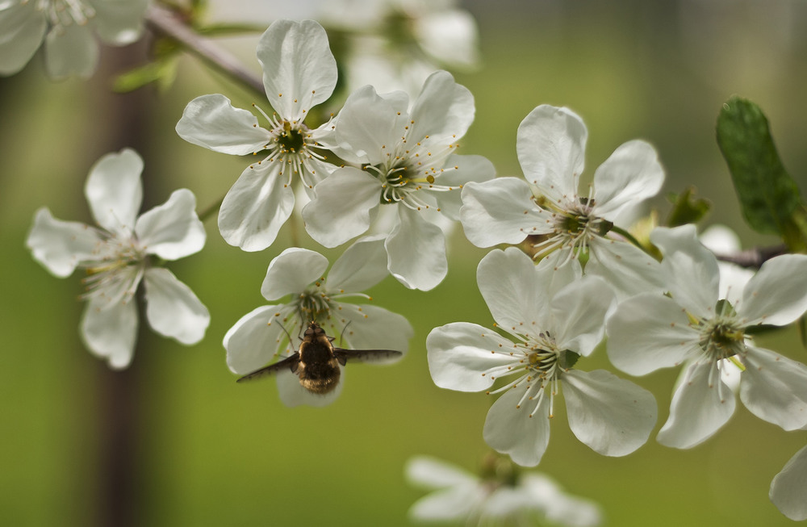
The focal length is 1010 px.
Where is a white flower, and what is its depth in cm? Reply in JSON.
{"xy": [541, 361], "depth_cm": 12.8}
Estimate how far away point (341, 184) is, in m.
0.12
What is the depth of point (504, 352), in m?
0.13
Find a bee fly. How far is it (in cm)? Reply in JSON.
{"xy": [319, 361], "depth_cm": 13.1}
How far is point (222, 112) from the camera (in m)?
0.12
